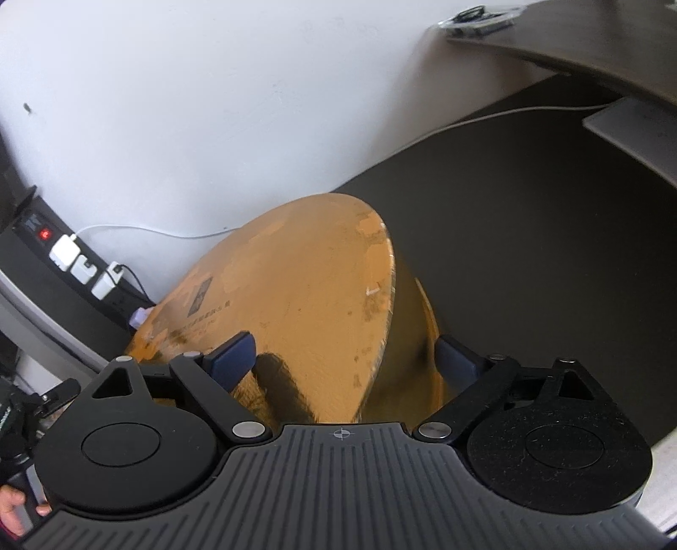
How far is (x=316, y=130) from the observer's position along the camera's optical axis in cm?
42.2

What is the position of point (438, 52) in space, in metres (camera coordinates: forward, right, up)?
(0.349, 0.128, 0.301)

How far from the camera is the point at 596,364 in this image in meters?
0.143

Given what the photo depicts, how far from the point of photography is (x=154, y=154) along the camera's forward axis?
0.410 m

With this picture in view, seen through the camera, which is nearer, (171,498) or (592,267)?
(171,498)

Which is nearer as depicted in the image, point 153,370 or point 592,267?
point 153,370

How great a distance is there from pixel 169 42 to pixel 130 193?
269mm

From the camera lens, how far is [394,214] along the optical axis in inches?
14.15

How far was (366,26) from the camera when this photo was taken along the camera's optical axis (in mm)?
324

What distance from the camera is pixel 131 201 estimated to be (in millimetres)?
456

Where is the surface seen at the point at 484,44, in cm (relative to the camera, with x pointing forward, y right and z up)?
(23.8, 14.1, 22.8)

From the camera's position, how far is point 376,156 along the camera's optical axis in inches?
17.99

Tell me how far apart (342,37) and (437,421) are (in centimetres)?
43.4

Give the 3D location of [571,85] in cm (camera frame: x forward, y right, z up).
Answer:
(31.9, 33.6, 27.3)

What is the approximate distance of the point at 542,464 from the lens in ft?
0.136

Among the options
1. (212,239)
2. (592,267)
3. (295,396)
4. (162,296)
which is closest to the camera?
(295,396)

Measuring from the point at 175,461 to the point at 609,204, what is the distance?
31.2cm

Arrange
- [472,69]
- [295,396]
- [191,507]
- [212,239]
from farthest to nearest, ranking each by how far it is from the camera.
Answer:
[212,239], [472,69], [295,396], [191,507]

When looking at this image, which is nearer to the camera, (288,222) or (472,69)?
(288,222)

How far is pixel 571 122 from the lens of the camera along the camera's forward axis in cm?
27.8

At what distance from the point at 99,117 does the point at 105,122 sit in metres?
0.016

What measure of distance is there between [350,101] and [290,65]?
0.323ft

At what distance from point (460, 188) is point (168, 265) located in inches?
21.18
